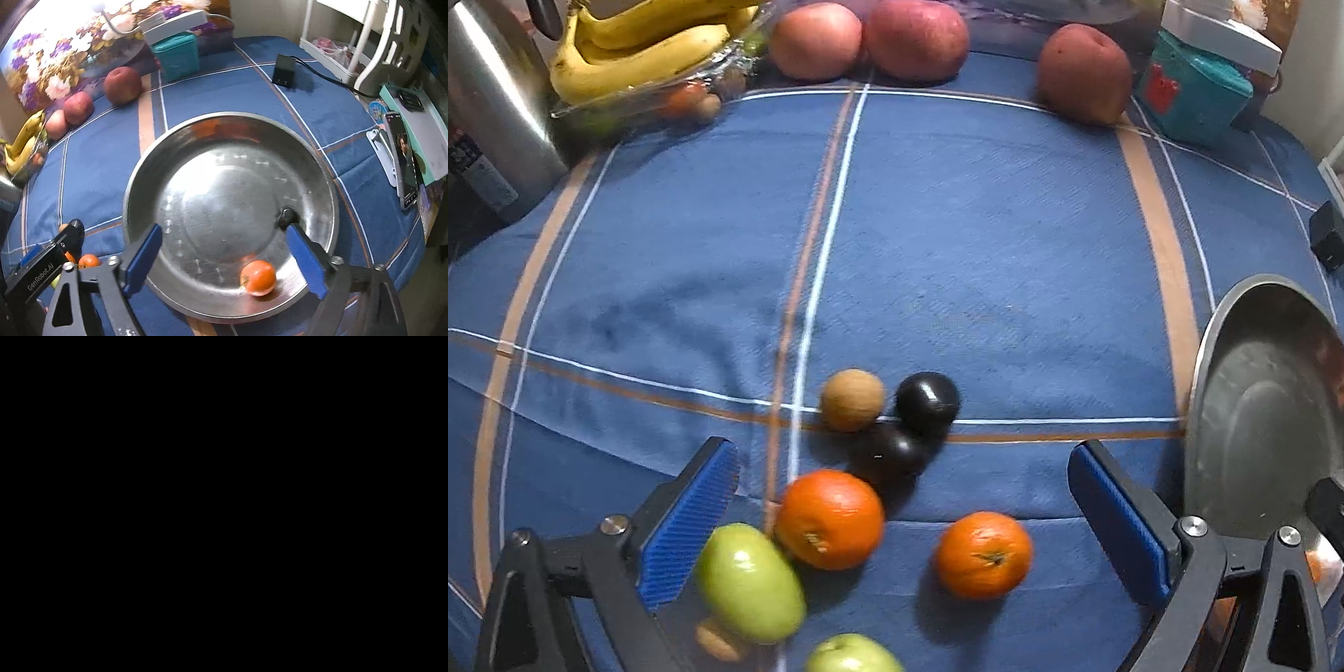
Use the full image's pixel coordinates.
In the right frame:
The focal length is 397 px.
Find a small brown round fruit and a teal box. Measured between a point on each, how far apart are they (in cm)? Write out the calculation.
Small brown round fruit: pixel (851, 400), depth ≈ 15.2 cm
Teal box: pixel (1194, 91), depth ≈ 20.8 cm
Offset across the image ≈ 32.9 cm
Depth offset = 20.8 − 15.2 = 5.6 cm
Total distance = √(offset across the image² + depth offset²) = √(32.9² + 5.6²) = 33.4 cm
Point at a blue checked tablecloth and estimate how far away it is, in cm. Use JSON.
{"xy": [958, 230], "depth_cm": 20.5}
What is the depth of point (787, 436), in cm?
16.3
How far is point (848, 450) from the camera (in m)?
0.161
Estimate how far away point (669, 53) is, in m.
0.193
